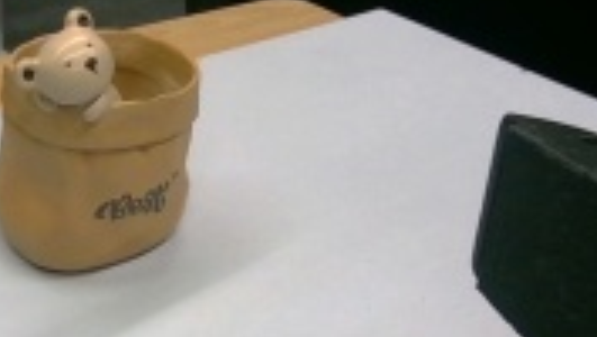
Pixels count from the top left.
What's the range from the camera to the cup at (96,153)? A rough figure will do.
Estimated at 26 cm.
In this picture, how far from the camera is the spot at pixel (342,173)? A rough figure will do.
The camera is 40 cm from the spot at pixel (342,173).
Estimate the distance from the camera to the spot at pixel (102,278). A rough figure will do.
It's roughly 29 cm from the lens.
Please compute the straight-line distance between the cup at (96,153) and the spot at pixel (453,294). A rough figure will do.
Straight line: 17 cm.
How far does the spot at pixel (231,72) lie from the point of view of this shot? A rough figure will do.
48 cm or so.
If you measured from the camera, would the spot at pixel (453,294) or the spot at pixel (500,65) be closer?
The spot at pixel (453,294), it seems.
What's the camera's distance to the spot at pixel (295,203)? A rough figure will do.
37 cm from the camera.
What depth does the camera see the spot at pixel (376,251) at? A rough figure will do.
It's roughly 35 cm from the lens.
